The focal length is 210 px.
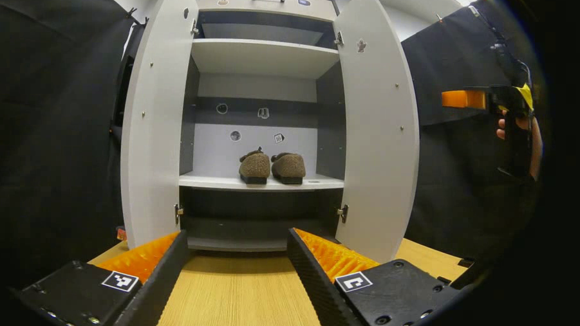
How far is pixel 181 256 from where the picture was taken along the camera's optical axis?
0.124 m

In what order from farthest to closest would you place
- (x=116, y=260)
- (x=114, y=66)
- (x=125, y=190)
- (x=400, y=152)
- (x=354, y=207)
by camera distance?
1. (x=114, y=66)
2. (x=354, y=207)
3. (x=400, y=152)
4. (x=125, y=190)
5. (x=116, y=260)

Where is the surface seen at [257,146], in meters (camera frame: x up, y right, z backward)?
(0.072, -0.129, -0.804)

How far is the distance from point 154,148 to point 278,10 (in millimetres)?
621

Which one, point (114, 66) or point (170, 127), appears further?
point (114, 66)

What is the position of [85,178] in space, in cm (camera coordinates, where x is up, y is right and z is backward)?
(-11.2, -85.2, -55.4)

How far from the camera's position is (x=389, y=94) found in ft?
1.233

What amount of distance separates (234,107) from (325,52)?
1.391ft

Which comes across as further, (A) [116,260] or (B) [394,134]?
(B) [394,134]

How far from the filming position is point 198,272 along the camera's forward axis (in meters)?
0.471

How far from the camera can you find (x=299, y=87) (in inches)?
31.74

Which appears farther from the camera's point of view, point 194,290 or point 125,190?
point 194,290

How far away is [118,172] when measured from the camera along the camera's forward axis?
2.514 ft

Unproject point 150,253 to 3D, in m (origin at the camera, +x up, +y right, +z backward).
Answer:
(-0.067, -0.080, -0.094)

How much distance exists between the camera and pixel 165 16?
9.33 inches

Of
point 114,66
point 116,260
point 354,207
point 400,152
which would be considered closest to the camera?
point 116,260

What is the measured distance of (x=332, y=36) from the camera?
22.76 inches

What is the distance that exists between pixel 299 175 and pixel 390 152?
255 millimetres

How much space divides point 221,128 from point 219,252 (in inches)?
20.91

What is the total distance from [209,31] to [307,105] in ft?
1.726

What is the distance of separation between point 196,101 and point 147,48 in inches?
20.53

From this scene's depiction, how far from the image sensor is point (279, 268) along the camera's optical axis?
0.555 meters

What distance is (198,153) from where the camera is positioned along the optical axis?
0.760 m
